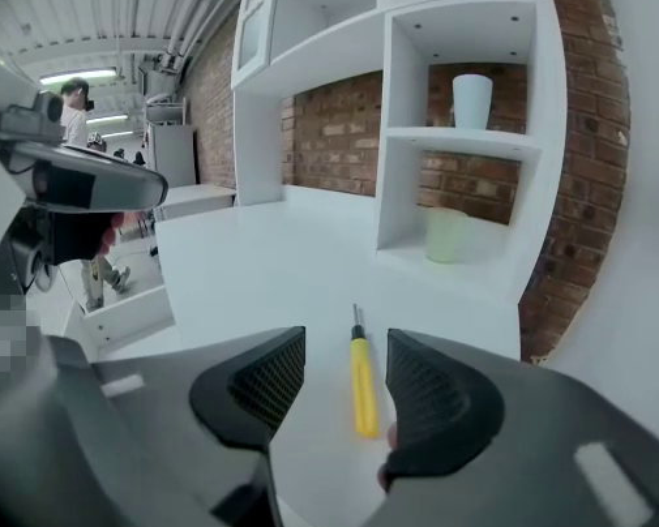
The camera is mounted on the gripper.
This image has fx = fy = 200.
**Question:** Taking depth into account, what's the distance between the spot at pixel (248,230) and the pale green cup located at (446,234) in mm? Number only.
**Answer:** 530

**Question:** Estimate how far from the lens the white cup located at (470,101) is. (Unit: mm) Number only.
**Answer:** 239

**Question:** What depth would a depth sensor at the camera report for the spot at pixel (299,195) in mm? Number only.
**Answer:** 898

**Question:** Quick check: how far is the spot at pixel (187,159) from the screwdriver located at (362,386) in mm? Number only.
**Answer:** 3243

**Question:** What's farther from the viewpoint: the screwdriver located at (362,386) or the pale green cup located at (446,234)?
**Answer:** pale green cup

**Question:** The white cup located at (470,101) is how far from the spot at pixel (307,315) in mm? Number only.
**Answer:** 470

